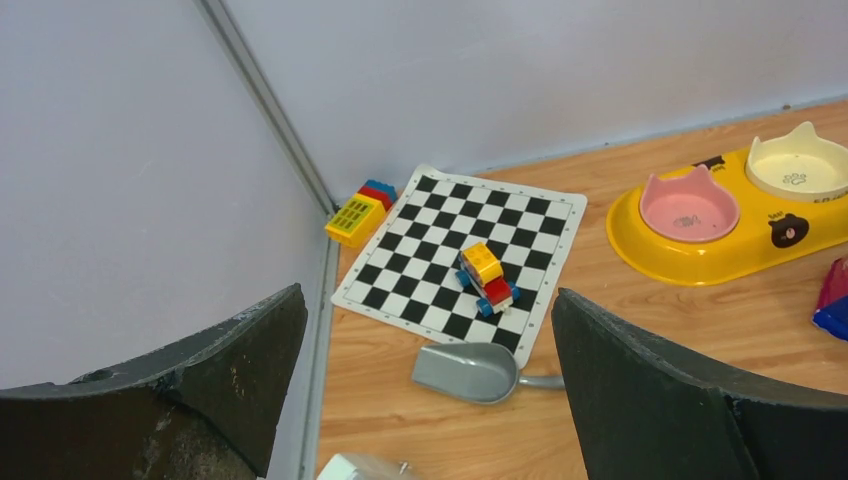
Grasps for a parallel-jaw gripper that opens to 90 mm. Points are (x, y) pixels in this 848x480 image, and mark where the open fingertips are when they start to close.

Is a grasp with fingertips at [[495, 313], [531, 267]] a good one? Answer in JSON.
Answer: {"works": false, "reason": "misses"}

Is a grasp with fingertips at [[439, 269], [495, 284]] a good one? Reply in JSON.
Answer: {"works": false, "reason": "slips"}

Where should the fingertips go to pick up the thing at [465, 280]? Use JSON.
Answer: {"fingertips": [[466, 294], [504, 252]]}

